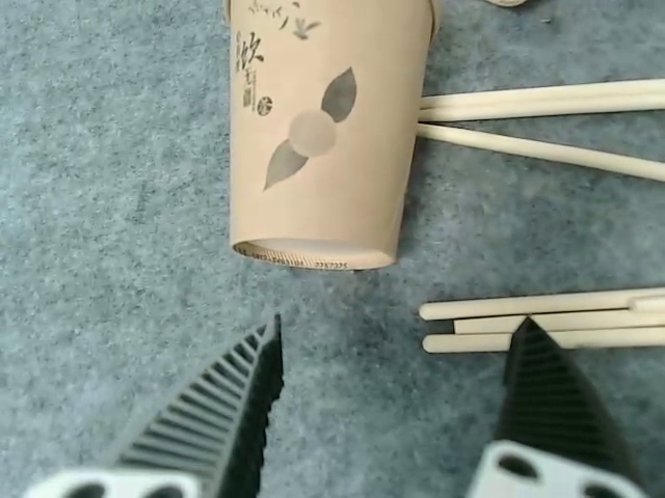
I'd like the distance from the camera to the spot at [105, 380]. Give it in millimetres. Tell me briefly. Close to 162 millimeters.
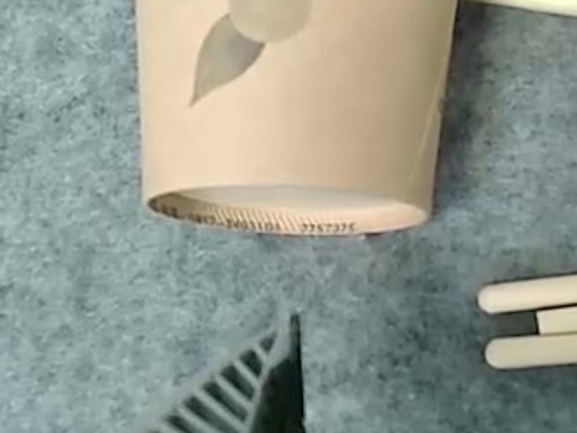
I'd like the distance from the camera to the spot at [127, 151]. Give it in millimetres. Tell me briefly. Close to 172 millimeters.
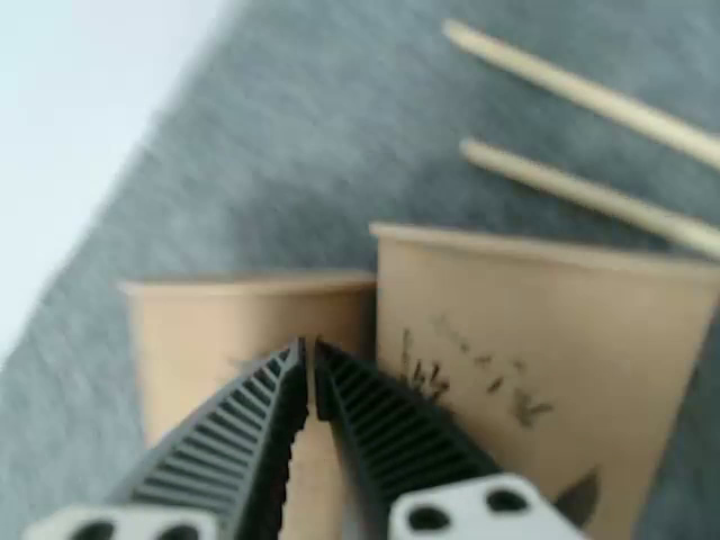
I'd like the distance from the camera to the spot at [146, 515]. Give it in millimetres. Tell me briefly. Close to 72 millimeters.
